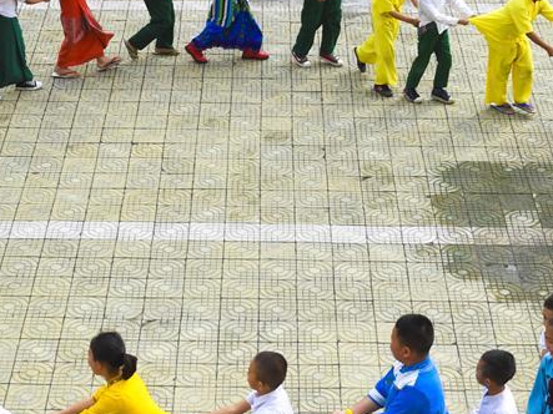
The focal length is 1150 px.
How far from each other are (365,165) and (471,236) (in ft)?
4.04

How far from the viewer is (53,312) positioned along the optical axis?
763cm

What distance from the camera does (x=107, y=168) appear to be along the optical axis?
9.20m

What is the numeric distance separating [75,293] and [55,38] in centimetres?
411

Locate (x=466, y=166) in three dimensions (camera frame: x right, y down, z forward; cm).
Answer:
(152, -32, 937)

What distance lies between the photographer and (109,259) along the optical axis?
816 cm

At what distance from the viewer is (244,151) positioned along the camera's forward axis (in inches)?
374

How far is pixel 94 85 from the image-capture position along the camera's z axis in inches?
410

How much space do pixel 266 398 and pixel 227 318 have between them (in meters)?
2.37

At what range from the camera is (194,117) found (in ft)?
32.6

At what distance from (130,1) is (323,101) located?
9.08 ft

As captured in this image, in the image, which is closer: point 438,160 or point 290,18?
point 438,160

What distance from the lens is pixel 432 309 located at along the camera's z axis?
7.75 metres

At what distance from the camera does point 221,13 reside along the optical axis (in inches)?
416

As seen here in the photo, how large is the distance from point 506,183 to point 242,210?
6.90ft

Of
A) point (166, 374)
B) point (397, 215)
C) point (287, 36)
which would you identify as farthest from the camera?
point (287, 36)

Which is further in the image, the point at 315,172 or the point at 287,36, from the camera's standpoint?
the point at 287,36

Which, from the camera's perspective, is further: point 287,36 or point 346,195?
point 287,36

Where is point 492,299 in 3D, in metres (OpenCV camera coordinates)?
(1.46, 0.63, 7.86)

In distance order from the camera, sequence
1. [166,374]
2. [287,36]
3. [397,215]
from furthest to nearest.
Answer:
[287,36], [397,215], [166,374]

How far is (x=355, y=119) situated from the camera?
10.0m

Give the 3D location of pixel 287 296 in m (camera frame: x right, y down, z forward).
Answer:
(0.08, 0.61, 7.83)

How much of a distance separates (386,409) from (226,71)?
5.85m
